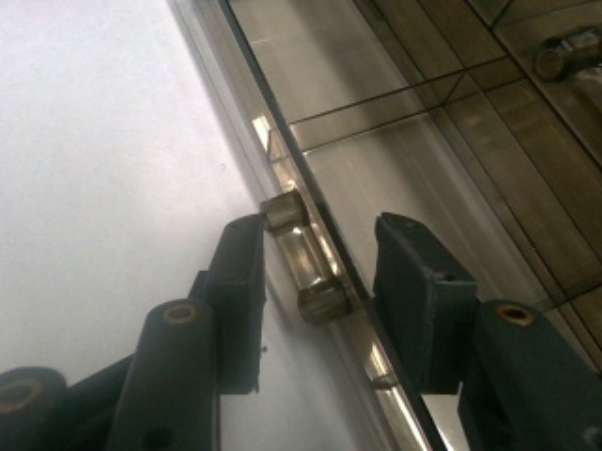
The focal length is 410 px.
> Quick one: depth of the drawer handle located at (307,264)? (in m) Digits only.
0.097
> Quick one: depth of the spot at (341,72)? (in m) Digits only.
0.147
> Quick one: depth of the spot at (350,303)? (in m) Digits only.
0.093
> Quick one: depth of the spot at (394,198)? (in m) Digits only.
0.131
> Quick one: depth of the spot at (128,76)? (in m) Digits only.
0.135
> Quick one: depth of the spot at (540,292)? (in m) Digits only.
0.120
